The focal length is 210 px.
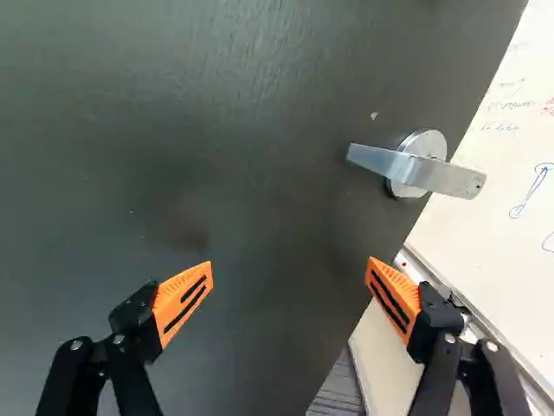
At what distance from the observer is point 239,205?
0.195 m

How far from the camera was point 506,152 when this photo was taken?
0.506m

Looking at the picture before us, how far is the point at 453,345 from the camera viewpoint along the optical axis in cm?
10.0

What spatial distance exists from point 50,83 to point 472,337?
0.743 metres

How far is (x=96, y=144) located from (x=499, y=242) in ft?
2.320

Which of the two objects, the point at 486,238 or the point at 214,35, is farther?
the point at 486,238

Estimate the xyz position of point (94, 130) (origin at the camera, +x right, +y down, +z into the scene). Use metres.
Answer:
(-0.139, -0.063, 0.149)

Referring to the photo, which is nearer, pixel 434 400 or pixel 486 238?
pixel 434 400

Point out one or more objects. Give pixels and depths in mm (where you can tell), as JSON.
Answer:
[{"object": "whiteboard", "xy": [510, 165], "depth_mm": 489}, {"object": "silver lever handle", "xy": [418, 165]}]

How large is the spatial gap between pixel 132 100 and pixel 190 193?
0.255ft

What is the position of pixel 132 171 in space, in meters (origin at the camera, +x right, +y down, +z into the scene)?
(-0.120, -0.036, 0.164)

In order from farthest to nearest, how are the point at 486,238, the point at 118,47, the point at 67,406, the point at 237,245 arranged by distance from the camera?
the point at 486,238, the point at 237,245, the point at 118,47, the point at 67,406

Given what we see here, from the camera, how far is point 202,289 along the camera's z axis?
0.167 meters

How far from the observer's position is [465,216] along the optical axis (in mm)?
550

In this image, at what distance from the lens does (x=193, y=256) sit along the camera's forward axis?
200 mm

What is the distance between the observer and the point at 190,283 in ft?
0.484

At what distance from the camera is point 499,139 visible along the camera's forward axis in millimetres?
535
